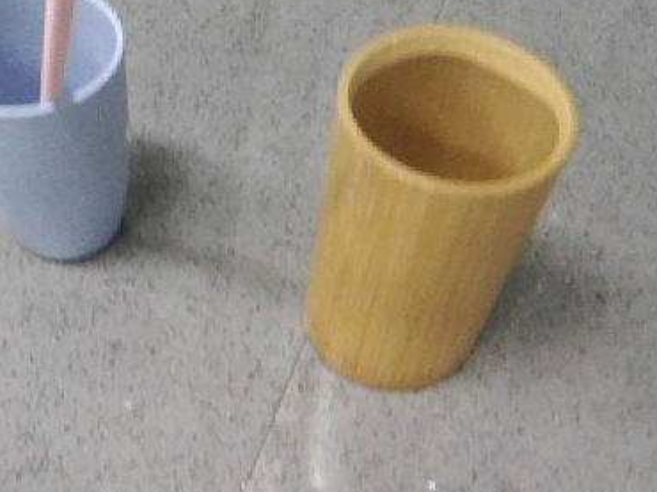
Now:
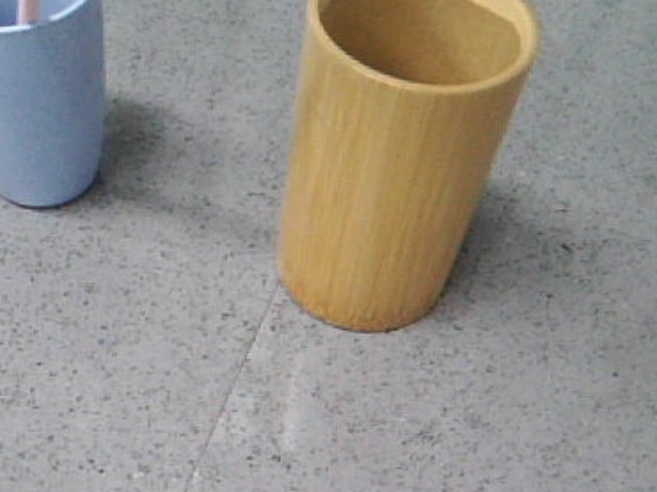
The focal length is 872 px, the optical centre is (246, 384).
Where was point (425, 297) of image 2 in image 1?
[455, 358]
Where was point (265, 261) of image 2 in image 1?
[292, 316]
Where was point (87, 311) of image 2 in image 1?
[113, 371]
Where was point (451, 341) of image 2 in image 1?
[482, 401]
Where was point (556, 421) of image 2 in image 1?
[588, 487]
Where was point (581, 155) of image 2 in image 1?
[615, 193]
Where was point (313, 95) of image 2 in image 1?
[342, 175]
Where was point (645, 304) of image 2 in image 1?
out of view
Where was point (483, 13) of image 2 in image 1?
[518, 84]
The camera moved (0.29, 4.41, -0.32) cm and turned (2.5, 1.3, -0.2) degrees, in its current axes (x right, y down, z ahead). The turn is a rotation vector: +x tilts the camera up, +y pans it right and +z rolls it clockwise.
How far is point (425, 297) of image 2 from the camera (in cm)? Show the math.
Match in image 1: (455, 358)
Lens distortion: small
Corrected for the turn = (455, 358) rotated by (-2.5, -1.3, 0.2) degrees = (434, 397)
Shift in y = 397 - 297 = 100 px
Pixels from centre = 397 - 384 = 13 px
Depth = (focal length * move down - pixels from centre * move ahead) / shift = (872 * 4.41 - 13 * (-0.32)) / 100 = (3845.52 - (-4.16)) / 100 = 3849.68 / 100 = 38.5 cm
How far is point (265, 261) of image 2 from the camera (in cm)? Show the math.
Match in image 1: (292, 316)
Lens distortion: small
Corrected for the turn = (292, 316) rotated by (-2.5, -1.3, 0.2) degrees = (272, 354)
Shift in y = 354 - 261 = 93 px
Pixels from centre = 354 - 384 = -30 px
Depth = (focal length * move down - pixels from centre * move ahead) / shift = (872 * 4.41 - (-30) * (-0.32)) / 93 = (3845.52 - 9.6) / 93 = 3835.92 / 93 = 41.2 cm
